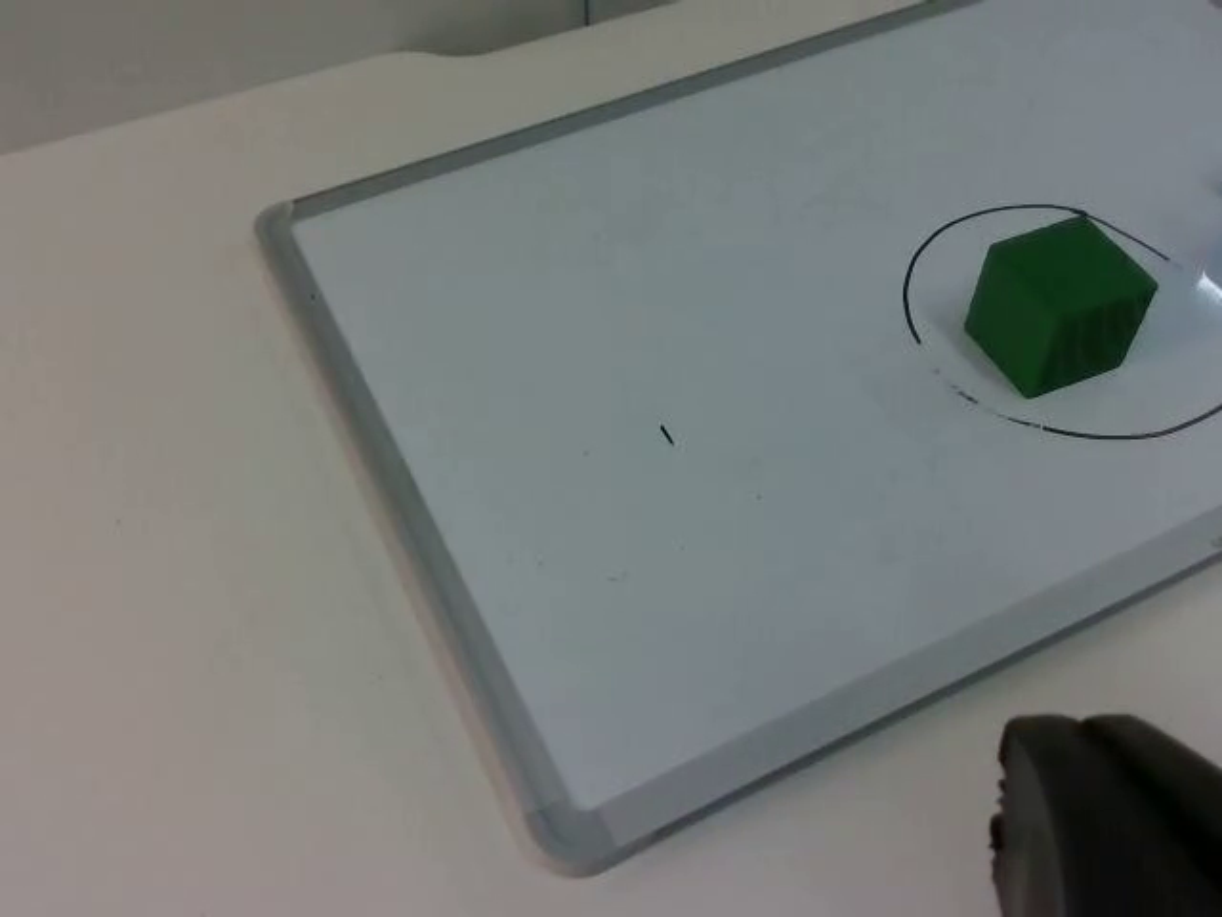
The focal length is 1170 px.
What is the distance between the camera and the green cube, in cm?
Answer: 47.4 centimeters.
In this image, is the green cube narrower than 20 centimeters?
Answer: Yes.
